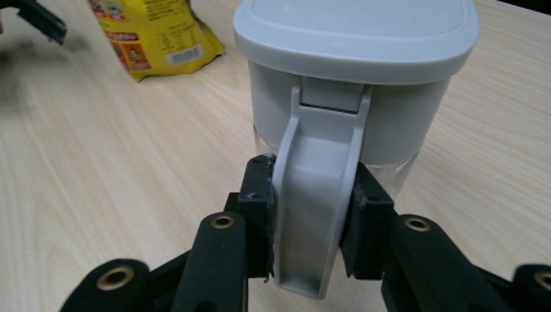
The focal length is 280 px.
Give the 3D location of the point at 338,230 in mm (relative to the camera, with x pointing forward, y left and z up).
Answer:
(80, -18, -21)

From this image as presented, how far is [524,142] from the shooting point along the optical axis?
207 millimetres

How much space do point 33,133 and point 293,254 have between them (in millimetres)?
246

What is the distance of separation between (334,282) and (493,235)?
3.85 inches

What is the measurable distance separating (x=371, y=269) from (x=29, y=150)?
25.5 centimetres

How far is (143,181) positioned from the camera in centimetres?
19.2

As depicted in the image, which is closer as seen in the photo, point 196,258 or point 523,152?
point 196,258

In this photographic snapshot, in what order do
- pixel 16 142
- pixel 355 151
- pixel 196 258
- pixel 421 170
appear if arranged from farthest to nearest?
1. pixel 16 142
2. pixel 421 170
3. pixel 355 151
4. pixel 196 258

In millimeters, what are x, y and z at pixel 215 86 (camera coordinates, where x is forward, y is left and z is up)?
(259, 55, 64)

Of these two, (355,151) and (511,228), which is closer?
(355,151)

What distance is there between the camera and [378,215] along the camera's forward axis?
70 mm

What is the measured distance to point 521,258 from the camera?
0.15 metres

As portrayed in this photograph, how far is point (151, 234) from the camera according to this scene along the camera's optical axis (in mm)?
166

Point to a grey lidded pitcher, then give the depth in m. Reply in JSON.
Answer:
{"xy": [354, 72], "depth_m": 0.066}

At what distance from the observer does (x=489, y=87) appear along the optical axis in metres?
0.25

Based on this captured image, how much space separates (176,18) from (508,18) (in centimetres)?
37.8

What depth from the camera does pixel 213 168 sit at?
198 millimetres

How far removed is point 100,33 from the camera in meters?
0.33
